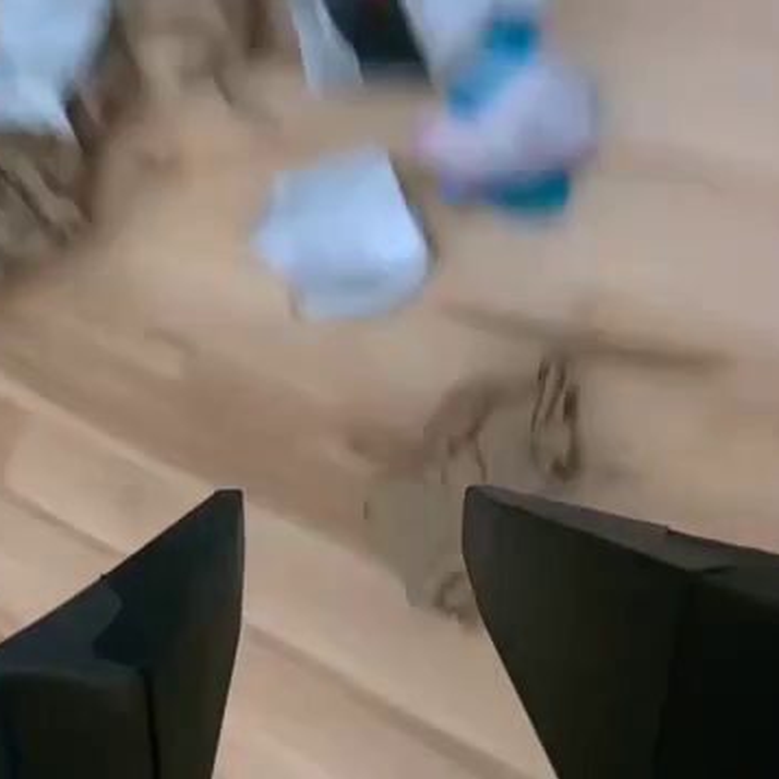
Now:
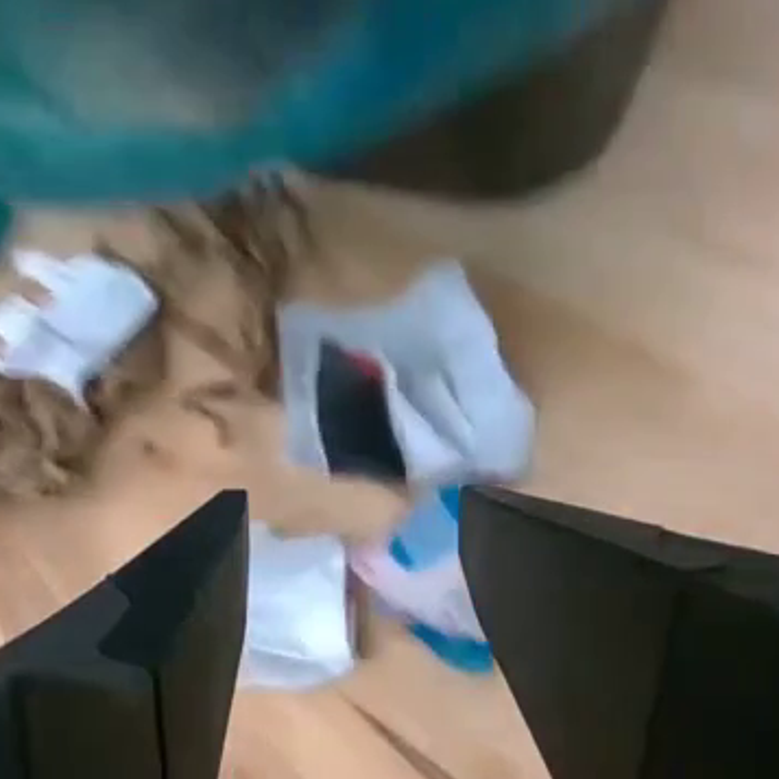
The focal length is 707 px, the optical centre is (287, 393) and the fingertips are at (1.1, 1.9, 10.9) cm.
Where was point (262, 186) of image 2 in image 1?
out of view
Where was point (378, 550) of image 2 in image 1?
[431, 124]
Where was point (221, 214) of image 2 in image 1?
out of view
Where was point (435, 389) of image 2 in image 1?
out of view
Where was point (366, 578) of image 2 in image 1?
[421, 167]
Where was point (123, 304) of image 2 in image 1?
[78, 3]
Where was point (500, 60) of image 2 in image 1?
out of view
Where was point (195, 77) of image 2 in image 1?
out of view
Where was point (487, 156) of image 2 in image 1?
out of view
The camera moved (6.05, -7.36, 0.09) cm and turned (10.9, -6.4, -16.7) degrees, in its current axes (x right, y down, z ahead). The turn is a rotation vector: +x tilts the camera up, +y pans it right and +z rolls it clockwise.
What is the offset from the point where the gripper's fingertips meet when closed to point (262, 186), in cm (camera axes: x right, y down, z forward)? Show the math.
In image 1: out of view, so can't triangulate
Depth: about 30.1 cm
Right of the camera = (x - centre x) * depth / focal length = (262 - 287) * 30.1 / 707 = -1.1 cm
Down from the camera = (y - centre y) * depth / focal length = (186 - 393) * 30.1 / 707 = -8.8 cm
From the fingertips = (right, down, depth) - fingertips = (-1.1, -8.8, 30.1) - (1.1, 1.9, 10.9) = (-2.2, -10.7, 19.2) cm
Between the fingers? no
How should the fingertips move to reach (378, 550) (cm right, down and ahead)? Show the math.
In image 1: (431, 124)
Lens distortion: small
With the camera's turn undone = (431, 124) rotated by (-10.9, 6.4, 16.7) degrees = (558, 323)
Parallax in y = 323 - 550 = -227 px
Pixels from centre = 323 - 393 = -70 px
Depth = (focal length * move down - pixels from centre * move ahead) / parallax = (707 * (-7.36) - (-70) * 0.09) / (-227) = (-5203.52 - (-6.3)) / (-227) = -5197.22 / (-227) = 22.9 cm
Right of the camera = (x - centre x) * depth / focal length = (378 - 287) * 22.9 / 707 = 2.9 cm
Down from the camera = (y - centre y) * depth / focal length = (550 - 393) * 22.9 / 707 = 5.1 cm
From the fingertips = (right, down, depth) - fingertips = (2.9, 5.1, 22.9) - (1.1, 1.9, 10.9) = (1.8, 3.2, 12.0) cm
Between the fingers? no
